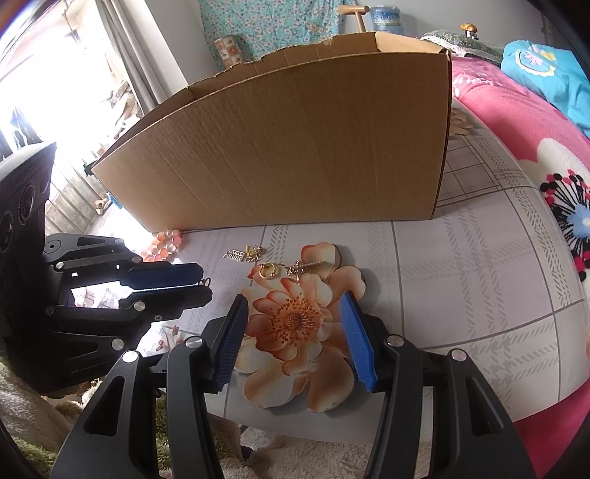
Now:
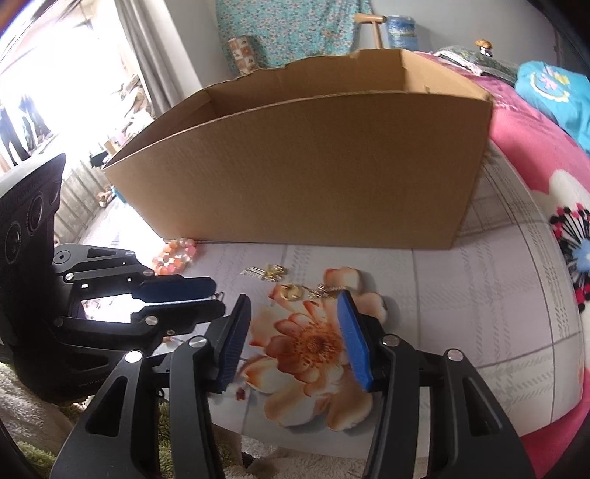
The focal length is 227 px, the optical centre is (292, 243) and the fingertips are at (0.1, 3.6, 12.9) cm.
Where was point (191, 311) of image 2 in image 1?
[178, 296]
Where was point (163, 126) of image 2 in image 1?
[148, 124]
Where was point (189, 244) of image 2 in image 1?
[175, 234]
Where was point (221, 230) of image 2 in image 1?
[204, 218]
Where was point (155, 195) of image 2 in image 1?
[140, 188]
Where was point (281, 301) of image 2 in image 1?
[259, 280]
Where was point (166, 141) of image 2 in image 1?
[147, 131]
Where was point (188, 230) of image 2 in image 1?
[174, 221]
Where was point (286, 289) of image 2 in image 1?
[264, 268]
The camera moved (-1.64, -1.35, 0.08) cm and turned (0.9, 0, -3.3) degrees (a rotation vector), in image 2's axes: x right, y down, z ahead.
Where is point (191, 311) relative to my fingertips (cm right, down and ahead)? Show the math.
Same point in image 1: (178, 296)
Lens distortion: too large to triangulate
Depth by eye: about 12.0 cm
Right of the camera: about -5.9 cm
Down from the camera: about 4.0 cm
From the fingertips = (right, down, depth) - fingertips = (-5.9, 4.0, 12.0) - (0.1, 3.6, 12.9) = (-6.0, 0.4, -0.9) cm
Between the fingers? no
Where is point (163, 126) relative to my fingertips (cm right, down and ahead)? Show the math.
Same point in image 1: (148, 124)
Lens distortion: too large to triangulate
Depth by eye: about 22.0 cm
Right of the camera: about -16.0 cm
Down from the camera: about -14.5 cm
From the fingertips = (right, down, depth) - fingertips = (-16.0, -14.5, 22.0) - (0.1, 3.6, 12.9) = (-16.1, -18.1, 9.1) cm
Between the fingers? no
